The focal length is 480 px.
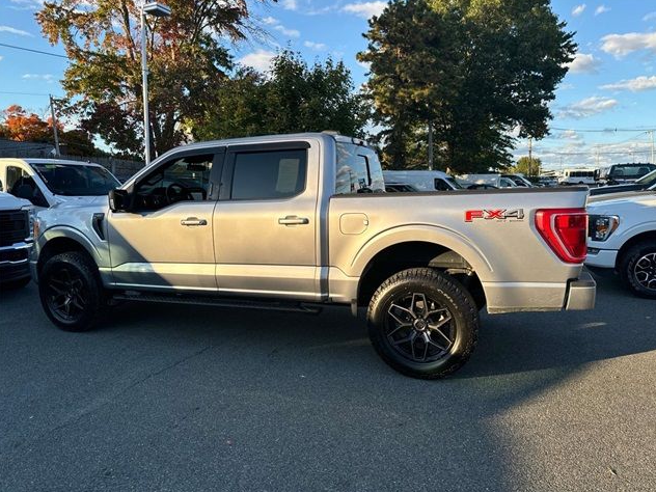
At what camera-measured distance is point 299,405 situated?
3.47 m

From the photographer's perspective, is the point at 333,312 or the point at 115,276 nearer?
the point at 115,276

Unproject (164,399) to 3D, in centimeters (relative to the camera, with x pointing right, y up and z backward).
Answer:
(-122, -114, -358)

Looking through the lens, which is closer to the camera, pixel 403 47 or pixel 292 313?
pixel 292 313

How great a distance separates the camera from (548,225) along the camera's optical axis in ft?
11.5

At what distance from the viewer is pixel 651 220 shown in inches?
251

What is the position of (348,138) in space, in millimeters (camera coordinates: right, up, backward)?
(199, 1057, -4738)

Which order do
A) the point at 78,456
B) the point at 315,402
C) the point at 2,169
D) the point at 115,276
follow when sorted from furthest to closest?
the point at 2,169 → the point at 115,276 → the point at 315,402 → the point at 78,456

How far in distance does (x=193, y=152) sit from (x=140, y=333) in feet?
6.66

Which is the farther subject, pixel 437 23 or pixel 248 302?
pixel 437 23

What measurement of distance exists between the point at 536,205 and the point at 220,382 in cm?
278

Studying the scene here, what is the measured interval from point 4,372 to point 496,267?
4206mm

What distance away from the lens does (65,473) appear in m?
2.71

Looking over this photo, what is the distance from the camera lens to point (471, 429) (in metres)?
3.13

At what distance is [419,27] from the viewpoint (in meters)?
30.8

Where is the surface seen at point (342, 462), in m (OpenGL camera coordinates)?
(0.08, -1.25, -2.78)

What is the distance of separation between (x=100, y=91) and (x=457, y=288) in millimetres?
26319

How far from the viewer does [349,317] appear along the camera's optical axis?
18.8 ft

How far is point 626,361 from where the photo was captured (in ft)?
14.0

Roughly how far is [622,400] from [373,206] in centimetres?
234

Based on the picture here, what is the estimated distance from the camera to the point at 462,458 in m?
2.80

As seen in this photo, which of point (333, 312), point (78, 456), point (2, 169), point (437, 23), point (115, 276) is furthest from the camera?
point (437, 23)

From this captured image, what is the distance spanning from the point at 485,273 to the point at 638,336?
7.89 feet
